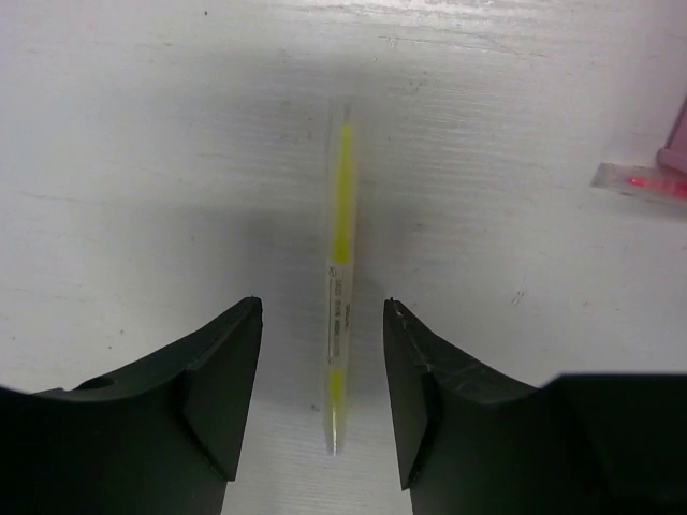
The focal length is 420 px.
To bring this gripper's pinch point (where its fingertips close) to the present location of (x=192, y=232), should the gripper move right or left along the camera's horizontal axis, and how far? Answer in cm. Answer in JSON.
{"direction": "left", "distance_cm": 4.7}

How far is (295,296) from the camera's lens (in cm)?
16.3

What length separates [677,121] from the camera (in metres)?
0.127

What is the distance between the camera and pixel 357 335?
17.0 cm

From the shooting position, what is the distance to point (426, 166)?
138mm

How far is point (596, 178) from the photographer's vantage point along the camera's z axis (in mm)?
136

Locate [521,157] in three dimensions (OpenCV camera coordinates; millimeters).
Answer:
(60, -34, 135)

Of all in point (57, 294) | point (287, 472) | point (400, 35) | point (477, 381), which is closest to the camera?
point (477, 381)

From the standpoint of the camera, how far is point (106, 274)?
0.163 metres

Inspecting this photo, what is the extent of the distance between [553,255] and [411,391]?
3.57 inches

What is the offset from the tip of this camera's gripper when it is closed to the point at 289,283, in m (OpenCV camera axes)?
(-0.012, -0.008, 0.011)

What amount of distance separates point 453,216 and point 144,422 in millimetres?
115

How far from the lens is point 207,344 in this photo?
0.100 metres

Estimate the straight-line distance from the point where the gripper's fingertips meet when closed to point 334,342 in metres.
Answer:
0.028

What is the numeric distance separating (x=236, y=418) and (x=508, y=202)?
11.0 centimetres

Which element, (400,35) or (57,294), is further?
(57,294)

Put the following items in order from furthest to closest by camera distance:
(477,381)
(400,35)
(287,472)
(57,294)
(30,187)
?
1. (287,472)
2. (57,294)
3. (30,187)
4. (400,35)
5. (477,381)

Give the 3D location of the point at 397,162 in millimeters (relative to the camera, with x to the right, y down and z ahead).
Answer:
(20, -32, 138)

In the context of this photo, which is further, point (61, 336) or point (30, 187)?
point (61, 336)

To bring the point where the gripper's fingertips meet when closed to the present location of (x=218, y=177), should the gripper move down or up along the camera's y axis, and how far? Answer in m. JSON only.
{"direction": "up", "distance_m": 0.045}

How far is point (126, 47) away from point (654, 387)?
14.9 centimetres

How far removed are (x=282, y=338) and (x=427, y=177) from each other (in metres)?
0.086

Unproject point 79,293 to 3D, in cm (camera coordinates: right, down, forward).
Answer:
(-10.3, 1.3, 16.8)

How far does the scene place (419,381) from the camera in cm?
8.2

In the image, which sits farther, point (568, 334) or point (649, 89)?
point (568, 334)

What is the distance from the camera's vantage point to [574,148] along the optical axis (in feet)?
0.435

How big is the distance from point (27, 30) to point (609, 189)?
0.621 ft
